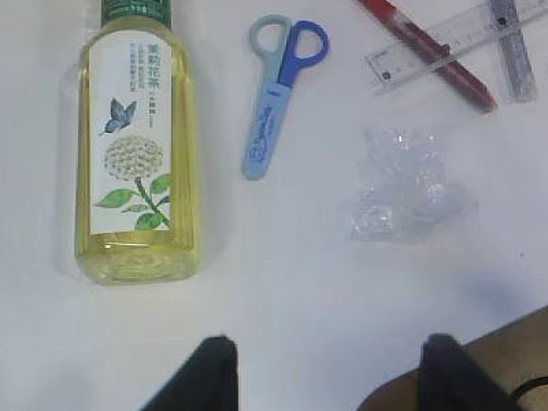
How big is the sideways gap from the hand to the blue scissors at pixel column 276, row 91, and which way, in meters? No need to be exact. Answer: Left by 0.03 m.
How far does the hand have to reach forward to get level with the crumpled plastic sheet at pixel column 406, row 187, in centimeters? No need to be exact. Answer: 30 cm.
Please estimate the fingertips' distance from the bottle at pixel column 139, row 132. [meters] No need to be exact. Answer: 0.26 m.
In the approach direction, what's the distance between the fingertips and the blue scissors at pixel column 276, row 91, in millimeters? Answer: 331 mm.
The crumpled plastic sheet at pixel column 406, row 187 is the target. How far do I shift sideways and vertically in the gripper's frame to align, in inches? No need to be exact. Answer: Right by 2 in, down by 3 in.
